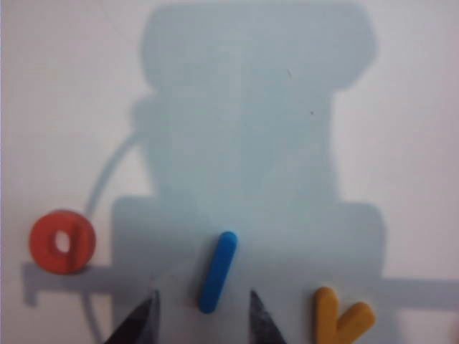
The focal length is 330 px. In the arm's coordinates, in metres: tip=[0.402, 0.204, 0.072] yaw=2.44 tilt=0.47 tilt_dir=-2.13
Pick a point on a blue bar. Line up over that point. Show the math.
Blue bar: at (216, 271)
Where the gripper would land: (215, 266)
Gap right in the picture ≈ 0.001 m
Gap up in the picture ≈ -0.002 m
Picture right, in the arm's axes = (cos(yaw), sin(yaw)) = (cos(2.44), sin(2.44)) = (-0.764, 0.645)
Picture up, in the arm's axes = (-sin(yaw), cos(yaw)) = (-0.645, -0.764)
Move = gap right × picture right + gap up × picture up = 0.001 × (-0.764, 0.645) + (-0.002) × (-0.645, -0.764) = (0.001, 0.002) m
New position = tip + move = (0.402, 0.204) + (0.001, 0.002) = (0.403, 0.206) m
Distance to move = √(0.001² + 0.002²) = 0.002 m
Lined up before the move (within 0.02 m)? 0.002 < 0.02, so yes
